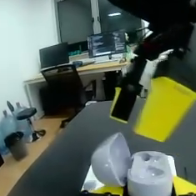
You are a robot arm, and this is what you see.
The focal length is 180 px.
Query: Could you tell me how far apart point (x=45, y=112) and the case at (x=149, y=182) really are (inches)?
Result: Best guess: 123.2 in.
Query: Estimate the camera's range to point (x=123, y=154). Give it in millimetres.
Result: Its depth is about 100 mm.
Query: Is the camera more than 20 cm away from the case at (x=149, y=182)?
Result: no
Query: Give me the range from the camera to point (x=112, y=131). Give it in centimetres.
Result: 45.6 cm.
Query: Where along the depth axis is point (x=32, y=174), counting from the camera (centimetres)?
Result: I'd say 34.8 cm.
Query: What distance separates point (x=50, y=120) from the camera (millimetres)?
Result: It's about 2778 mm away.
